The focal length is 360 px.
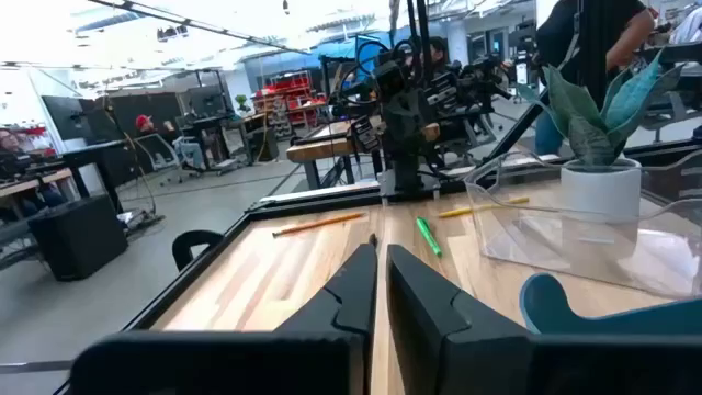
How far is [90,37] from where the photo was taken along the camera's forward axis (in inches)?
182.79

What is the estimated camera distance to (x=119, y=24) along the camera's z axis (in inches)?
188.57

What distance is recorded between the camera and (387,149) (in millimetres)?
730

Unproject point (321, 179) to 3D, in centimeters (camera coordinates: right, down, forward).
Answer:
(-20.0, -13.5, 226.8)

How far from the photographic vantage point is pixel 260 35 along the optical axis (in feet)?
16.682

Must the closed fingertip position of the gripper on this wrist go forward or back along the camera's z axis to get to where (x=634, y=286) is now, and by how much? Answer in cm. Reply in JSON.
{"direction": "forward", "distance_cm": 26.2}

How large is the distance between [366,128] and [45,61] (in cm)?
548.4

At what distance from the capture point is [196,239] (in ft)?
2.206

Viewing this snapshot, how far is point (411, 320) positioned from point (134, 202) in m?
5.789

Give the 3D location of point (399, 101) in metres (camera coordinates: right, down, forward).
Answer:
(0.078, -0.167, 0.598)

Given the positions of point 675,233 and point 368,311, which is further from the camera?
point 675,233

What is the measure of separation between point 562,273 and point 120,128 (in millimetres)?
5179

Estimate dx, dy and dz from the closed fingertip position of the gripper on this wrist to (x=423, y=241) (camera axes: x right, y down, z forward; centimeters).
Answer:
(10.1, 4.6, 45.3)

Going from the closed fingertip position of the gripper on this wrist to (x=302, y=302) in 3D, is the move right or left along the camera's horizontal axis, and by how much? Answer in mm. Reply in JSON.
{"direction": "left", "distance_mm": 77}

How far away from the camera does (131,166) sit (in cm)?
477.5

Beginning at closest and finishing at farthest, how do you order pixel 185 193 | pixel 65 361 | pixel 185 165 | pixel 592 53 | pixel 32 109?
pixel 592 53 → pixel 65 361 → pixel 32 109 → pixel 185 193 → pixel 185 165

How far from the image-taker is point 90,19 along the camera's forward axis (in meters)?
4.590

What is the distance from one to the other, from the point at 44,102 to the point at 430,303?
16.346 ft

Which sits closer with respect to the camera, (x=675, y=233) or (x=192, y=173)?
(x=675, y=233)

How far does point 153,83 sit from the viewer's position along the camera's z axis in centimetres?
522.0

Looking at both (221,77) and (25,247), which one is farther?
(221,77)

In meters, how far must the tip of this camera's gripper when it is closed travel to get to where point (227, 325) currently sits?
0.400

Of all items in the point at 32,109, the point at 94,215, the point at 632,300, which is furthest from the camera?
the point at 32,109

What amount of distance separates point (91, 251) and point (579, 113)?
380.3 cm

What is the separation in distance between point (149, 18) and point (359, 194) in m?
5.521

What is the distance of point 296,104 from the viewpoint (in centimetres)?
554.1

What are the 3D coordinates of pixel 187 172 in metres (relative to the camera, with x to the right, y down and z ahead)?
(-2.899, -0.486, 6.171)
